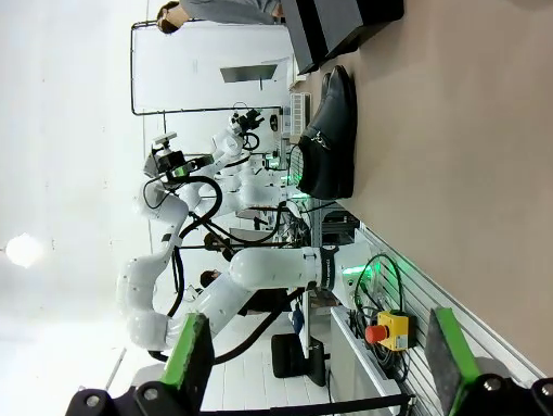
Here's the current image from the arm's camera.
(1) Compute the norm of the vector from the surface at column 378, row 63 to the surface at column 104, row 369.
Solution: about 386.7cm
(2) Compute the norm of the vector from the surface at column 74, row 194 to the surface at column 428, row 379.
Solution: about 525.0cm
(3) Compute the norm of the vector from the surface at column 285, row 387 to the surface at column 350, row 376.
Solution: about 203.0cm
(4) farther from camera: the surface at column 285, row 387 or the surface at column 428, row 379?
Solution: the surface at column 285, row 387
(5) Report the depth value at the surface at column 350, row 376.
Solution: about 109.9cm
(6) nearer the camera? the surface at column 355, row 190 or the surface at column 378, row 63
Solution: the surface at column 378, row 63
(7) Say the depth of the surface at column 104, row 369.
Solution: about 342.8cm
